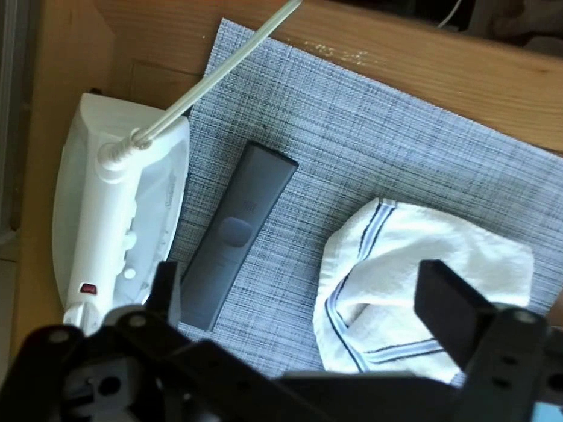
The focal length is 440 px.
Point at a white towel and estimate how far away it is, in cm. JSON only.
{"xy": [466, 241], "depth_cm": 43.8}
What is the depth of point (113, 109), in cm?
34.2
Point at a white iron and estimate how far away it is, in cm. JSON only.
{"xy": [98, 217], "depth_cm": 30.1}
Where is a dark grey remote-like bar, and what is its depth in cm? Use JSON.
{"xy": [237, 235], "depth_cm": 42.1}
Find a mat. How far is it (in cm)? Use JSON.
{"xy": [297, 103], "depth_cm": 41.5}
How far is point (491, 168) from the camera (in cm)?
44.7
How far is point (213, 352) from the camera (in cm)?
9.5
